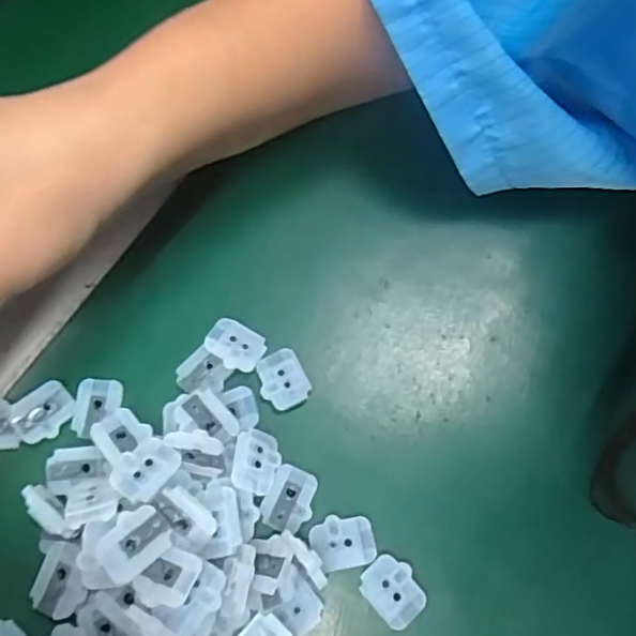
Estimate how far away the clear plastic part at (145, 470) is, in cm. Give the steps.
Endpoints: (166, 444), (120, 495)
Physical size ≈ 2.2 cm
Size in the image = √((166 - 120)² + (495 - 444)²) = 69 px
Focal length ≈ 600 px
Distance from the camera = focal length · physical size / size in the image = 600 · 2.2 / 69 = 19.1 cm
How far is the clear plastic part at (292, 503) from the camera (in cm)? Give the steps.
Endpoints: (304, 471), (275, 531)
Physical size ≈ 2.3 cm
Size in the image = √((304 - 275)² + (531 - 471)²) = 67 px
Distance from the camera = focal length · physical size / size in the image = 600 · 2.3 / 67 = 20.6 cm
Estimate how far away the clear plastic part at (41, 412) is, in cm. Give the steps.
Endpoints: (16, 432), (71, 395)
Physical size ≈ 2.4 cm
Size in the image = √((71 - 16)² + (432 - 395)²) = 66 px
Distance from the camera = focal length · physical size / size in the image = 600 · 2.4 / 66 = 21.8 cm
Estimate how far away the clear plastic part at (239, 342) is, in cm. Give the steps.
Endpoints: (211, 328), (259, 361)
Physical size ≈ 2.2 cm
Size in the image = √((259 - 211)² + (361 - 328)²) = 58 px
Distance from the camera = focal length · physical size / size in the image = 600 · 2.2 / 58 = 22.8 cm
